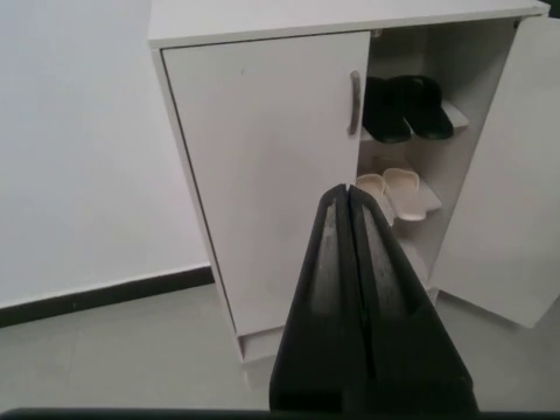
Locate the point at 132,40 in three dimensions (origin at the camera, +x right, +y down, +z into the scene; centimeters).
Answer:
(-24.2, -28.1, 66.2)

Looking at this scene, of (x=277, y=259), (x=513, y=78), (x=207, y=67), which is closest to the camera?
(x=207, y=67)

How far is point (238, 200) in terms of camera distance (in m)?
0.569

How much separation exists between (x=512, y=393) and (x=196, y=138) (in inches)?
36.01

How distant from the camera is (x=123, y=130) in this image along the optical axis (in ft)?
2.493

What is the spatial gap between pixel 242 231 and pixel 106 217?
424 millimetres

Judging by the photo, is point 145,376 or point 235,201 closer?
point 235,201

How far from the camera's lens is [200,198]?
0.548 meters

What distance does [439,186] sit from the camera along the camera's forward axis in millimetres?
791

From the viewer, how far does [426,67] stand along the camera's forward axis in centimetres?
77.7

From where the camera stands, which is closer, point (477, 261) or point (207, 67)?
point (207, 67)

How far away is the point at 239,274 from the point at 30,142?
0.455 metres

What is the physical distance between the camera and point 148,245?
3.181 feet

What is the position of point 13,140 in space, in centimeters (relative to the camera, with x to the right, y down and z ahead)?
(-47.7, -12.5, 73.7)

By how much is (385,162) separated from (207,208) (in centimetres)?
50.0

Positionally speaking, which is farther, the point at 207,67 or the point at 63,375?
the point at 63,375

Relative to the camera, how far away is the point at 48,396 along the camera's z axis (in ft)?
2.993

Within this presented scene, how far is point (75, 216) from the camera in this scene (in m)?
0.869

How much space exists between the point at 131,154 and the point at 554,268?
0.846m

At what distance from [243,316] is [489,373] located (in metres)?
0.624

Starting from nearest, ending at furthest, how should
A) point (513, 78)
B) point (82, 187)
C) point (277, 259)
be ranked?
point (513, 78)
point (277, 259)
point (82, 187)

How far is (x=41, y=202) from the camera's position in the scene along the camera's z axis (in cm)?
83.1

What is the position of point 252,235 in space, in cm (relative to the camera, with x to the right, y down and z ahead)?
(-4.2, 4.0, 62.5)
